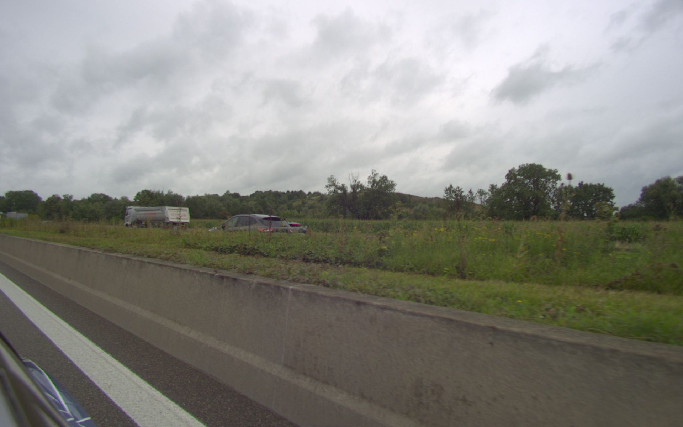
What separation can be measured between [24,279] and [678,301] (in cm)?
1223

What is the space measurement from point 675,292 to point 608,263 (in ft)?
2.66

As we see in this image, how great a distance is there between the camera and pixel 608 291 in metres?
2.56

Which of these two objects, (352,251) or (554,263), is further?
(352,251)

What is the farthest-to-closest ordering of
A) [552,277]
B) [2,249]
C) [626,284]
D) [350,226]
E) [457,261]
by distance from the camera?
[2,249] → [350,226] → [457,261] → [552,277] → [626,284]

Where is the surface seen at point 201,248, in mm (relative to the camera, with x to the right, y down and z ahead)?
(-2667, 696, 7026)

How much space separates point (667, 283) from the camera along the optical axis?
8.65 ft

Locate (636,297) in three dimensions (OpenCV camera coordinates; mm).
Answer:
(1981, 545, 2343)

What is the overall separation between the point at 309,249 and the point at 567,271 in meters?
3.16

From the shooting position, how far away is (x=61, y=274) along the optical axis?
779cm

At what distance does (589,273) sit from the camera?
3055 millimetres

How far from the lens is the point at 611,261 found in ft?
10.4

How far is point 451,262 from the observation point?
12.6ft

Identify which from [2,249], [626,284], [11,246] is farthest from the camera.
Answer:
[2,249]

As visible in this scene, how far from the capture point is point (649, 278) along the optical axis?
2678mm

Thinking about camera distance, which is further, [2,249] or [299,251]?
[2,249]

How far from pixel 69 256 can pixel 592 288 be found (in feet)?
28.0

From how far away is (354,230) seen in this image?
226 inches

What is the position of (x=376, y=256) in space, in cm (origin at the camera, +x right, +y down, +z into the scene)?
(54, 56, 467)

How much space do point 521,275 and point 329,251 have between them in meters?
2.61

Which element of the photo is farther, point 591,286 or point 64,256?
point 64,256

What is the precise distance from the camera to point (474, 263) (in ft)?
12.1

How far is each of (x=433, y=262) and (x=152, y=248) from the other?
18.9 ft
